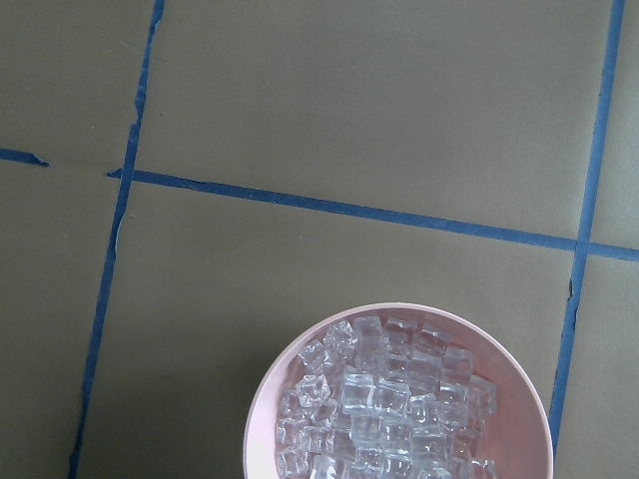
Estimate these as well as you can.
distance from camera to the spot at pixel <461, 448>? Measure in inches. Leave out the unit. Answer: 13.6
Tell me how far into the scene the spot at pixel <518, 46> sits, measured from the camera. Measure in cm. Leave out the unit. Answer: 40.1
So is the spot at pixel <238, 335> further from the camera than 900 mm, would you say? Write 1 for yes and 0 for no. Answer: 0
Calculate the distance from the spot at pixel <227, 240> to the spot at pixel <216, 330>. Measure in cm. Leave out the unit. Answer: 8.0
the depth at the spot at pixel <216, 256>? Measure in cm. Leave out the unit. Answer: 41.1
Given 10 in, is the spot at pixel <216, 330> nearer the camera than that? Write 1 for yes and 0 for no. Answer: 0
